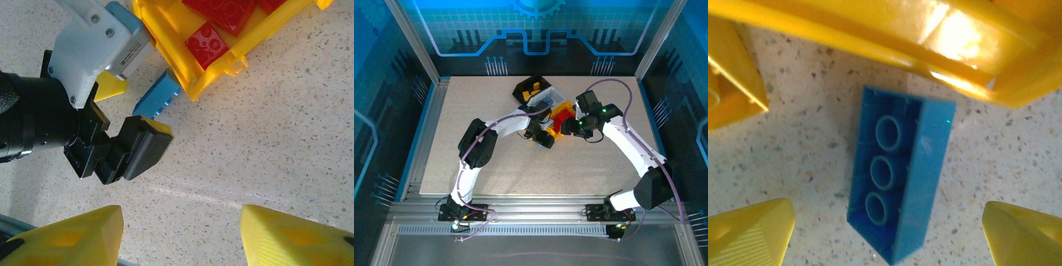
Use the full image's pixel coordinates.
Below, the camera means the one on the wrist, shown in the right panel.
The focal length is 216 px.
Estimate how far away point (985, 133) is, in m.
0.11
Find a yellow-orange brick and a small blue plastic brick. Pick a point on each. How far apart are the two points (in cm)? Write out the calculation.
Yellow-orange brick: at (730, 88), depth ≈ 7.2 cm
Small blue plastic brick: at (896, 177), depth ≈ 7.9 cm
Gap in the image plane ≈ 6.4 cm
Depth gap = 7.9 − 7.2 = 0.7 cm
Straight-line distance = √(gap in the image plane² + depth gap²) = √(6.4² + 0.7²) = 6.4 cm
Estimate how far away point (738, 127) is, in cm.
8.9
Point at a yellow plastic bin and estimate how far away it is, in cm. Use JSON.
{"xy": [874, 39], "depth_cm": 5.7}
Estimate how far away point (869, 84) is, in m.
0.10
